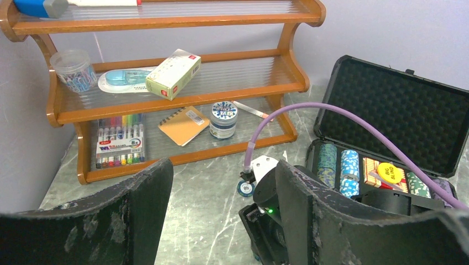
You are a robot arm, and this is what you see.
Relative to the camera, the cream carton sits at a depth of forty-three centimetres.
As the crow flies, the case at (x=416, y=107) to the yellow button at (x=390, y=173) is nineteen centimetres.
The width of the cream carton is six centimetres.
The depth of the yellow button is fifty-one centimetres.
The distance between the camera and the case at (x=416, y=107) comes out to fifty-seven centimetres.
